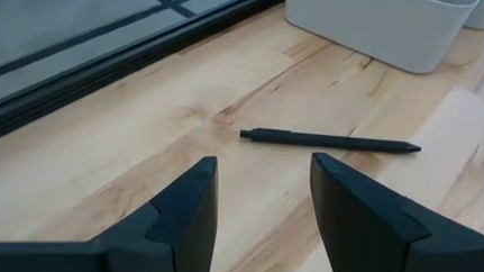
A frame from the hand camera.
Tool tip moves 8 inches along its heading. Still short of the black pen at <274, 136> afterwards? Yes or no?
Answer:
No
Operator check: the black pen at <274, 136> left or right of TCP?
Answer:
Right
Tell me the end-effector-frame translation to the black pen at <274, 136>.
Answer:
Right by 1.0 inches, down by 2.6 inches, forward by 6.6 inches
